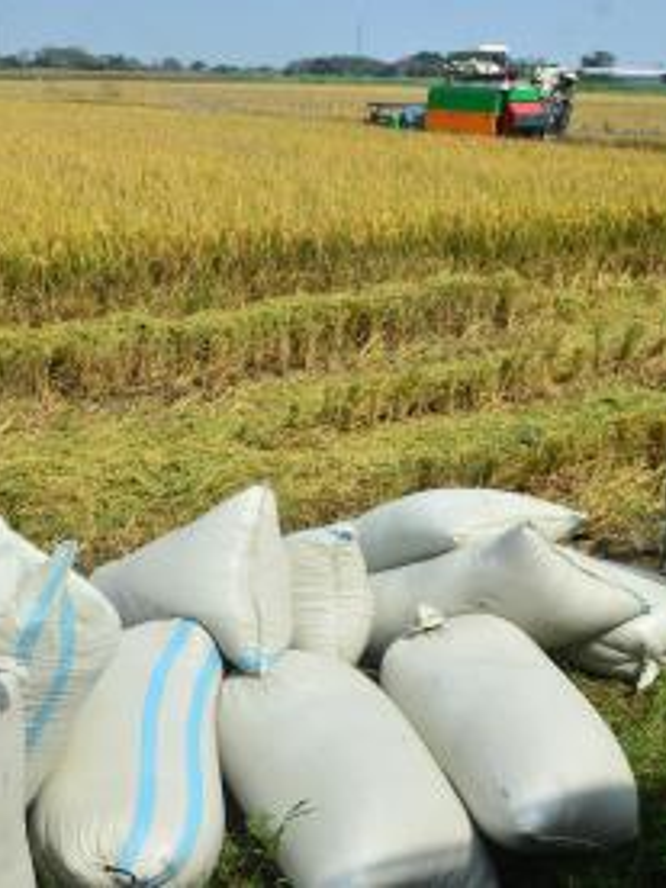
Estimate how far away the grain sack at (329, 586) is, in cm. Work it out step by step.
Edges: (341, 523), (350, 664)
Real size ~ 37.1 cm
Size in the image = sqrt((350 - 341)**2 + (664 - 523)**2) = 141 px
Focal length ~ 1160 px
Distance = focal length * real size / size in the image = 1160 * 37.1 / 141 = 305.2 cm
